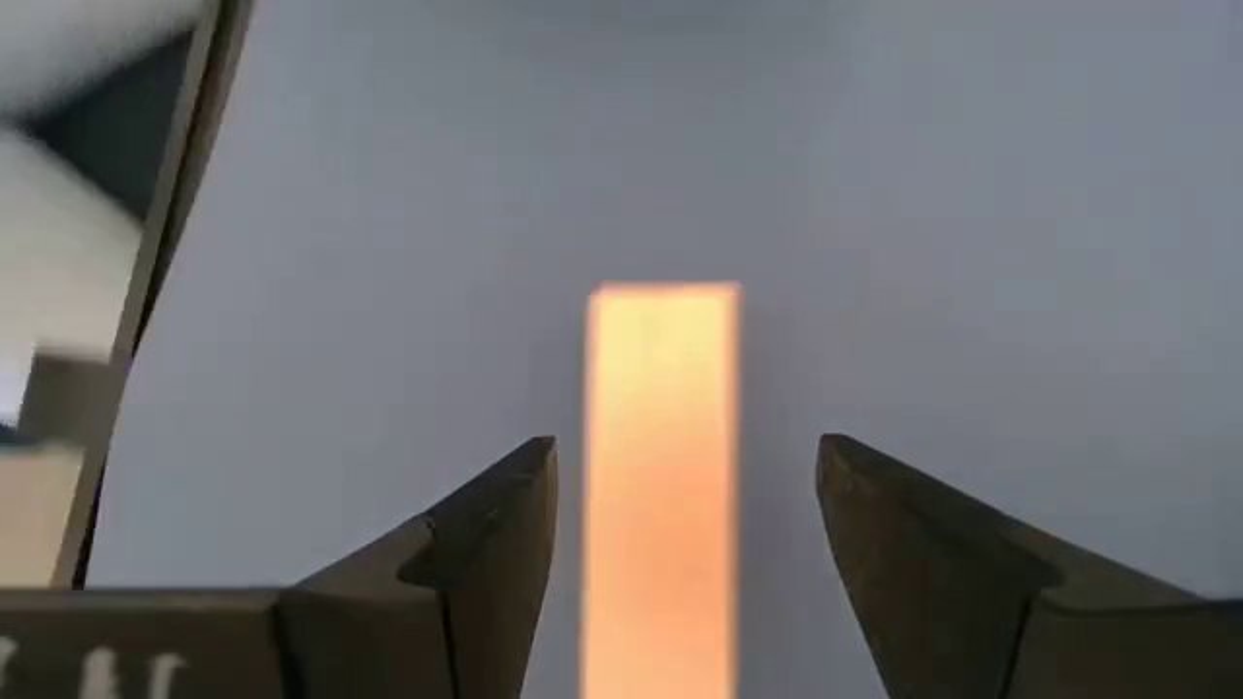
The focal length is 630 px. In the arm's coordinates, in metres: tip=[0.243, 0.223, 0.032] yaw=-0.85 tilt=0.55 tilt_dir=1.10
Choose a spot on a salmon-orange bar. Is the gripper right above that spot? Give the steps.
Salmon-orange bar: at (661, 466)
Spot straight below the gripper: (695, 458)
Gap right in the image ≈ -0.007 m
Gap up in the image ≈ -0.002 m
Image right, in the arm's axes = (cos(yaw), sin(yaw)) = (cos(-0.85), sin(-0.85)) = (0.660, -0.751)
Image up, in the arm's axes = (-sin(yaw), cos(yaw)) = (0.751, 0.660)
Move = gap right × image right + gap up × image up = -0.007 × (0.660, -0.751) + (-0.002) × (0.751, 0.660) = (-0.006, 0.004) m
Goal = tip + move = (0.243, 0.223) + (-0.006, 0.004) = (0.237, 0.227) m
Length of the move = √((-0.006)² + 0.004²) = 0.007 m
Lined up (within 0.02 m)? 0.007 < 0.02, so yes
